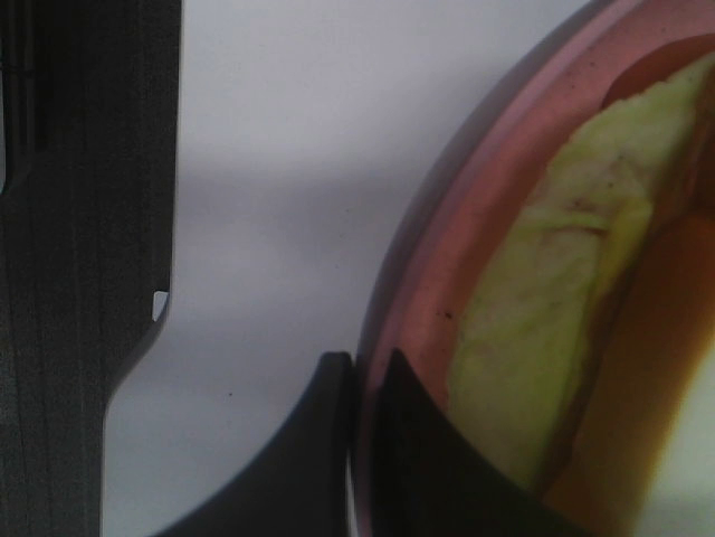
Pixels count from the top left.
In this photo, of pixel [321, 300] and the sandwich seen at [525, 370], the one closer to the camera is the sandwich seen at [525, 370].
